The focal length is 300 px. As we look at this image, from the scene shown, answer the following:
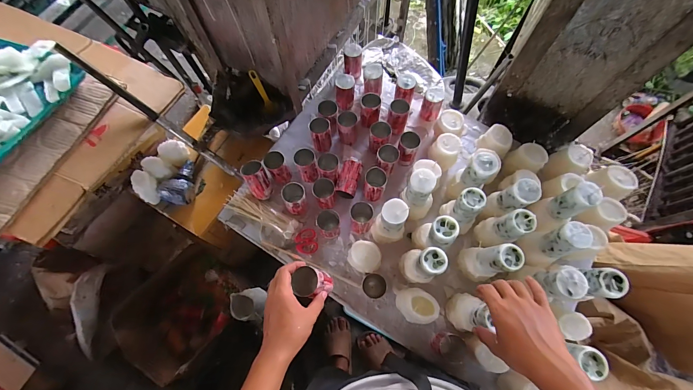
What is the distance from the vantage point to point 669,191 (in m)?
1.030

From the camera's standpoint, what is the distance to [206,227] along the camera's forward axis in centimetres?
80.5

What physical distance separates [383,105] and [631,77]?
54.4cm

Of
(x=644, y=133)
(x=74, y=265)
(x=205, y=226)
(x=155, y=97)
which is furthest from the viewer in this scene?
(x=644, y=133)

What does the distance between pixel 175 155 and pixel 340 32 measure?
0.586m

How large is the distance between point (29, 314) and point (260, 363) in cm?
150.3

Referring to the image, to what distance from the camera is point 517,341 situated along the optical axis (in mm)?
408

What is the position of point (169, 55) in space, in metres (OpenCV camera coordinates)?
(-0.847, -0.668, 1.457)

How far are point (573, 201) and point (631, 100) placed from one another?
145.6 cm

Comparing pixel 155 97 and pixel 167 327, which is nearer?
pixel 155 97

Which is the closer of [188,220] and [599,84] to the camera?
[599,84]

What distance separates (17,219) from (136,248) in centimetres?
57.2

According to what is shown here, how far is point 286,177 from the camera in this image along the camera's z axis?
2.544ft

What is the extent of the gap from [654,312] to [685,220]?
290 millimetres

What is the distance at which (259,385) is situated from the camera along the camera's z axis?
41.0 cm

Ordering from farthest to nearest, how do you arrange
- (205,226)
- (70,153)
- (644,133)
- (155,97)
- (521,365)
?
(644,133)
(205,226)
(155,97)
(70,153)
(521,365)

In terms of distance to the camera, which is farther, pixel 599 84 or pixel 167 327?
pixel 167 327

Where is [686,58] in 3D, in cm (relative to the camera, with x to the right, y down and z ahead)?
(181.7, -72.6, 161.5)

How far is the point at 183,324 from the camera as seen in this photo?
121.4 centimetres

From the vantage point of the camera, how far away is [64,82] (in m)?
0.618

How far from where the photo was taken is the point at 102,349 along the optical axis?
1.171 metres

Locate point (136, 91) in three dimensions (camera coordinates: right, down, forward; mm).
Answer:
(-493, -242, 715)

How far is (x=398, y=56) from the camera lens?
42.87 inches
